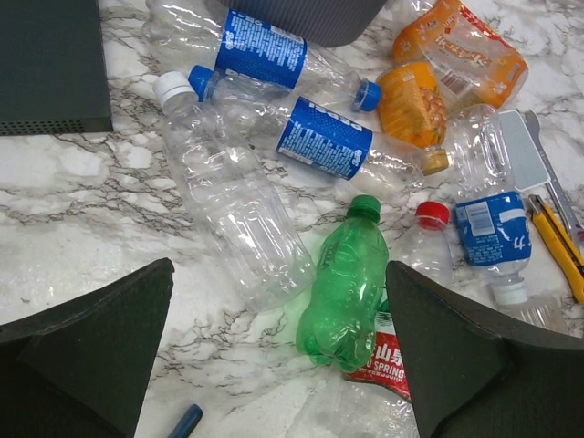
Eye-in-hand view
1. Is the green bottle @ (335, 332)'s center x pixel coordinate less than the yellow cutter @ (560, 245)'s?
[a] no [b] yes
b
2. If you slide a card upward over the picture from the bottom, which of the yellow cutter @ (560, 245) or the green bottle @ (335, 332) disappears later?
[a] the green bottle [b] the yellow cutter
b
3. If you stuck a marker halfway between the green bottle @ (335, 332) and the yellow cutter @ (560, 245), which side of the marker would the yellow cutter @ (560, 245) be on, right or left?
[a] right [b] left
a
